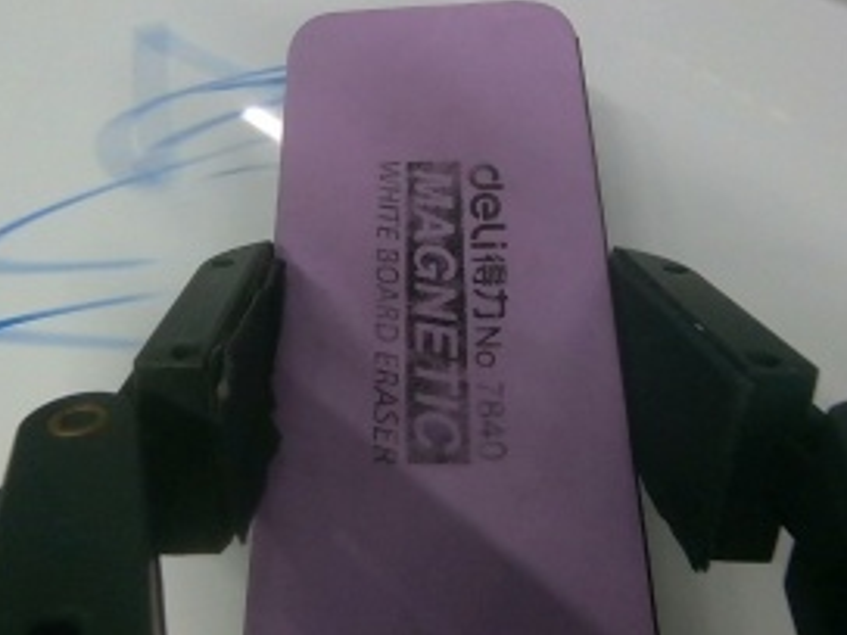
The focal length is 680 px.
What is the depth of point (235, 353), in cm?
7.2
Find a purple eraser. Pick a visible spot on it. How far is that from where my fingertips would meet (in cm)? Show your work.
Where the fingertips would meet: at (426, 303), depth ≈ 11.2 cm
Purple eraser: at (449, 518), depth ≈ 7.8 cm
Forward = object depth - fingertip depth = 7.8 - 11.2 = -3.4 cm
Right of the fingertips ≈ 0.0 cm
Down from the fingertips ≈ 2.3 cm
Straight-line distance = √(forward² + right² + down²) = √((-3.4)² + 0.0² + 2.3²) = 4.1 cm
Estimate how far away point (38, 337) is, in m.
0.132
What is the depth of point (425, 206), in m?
0.092
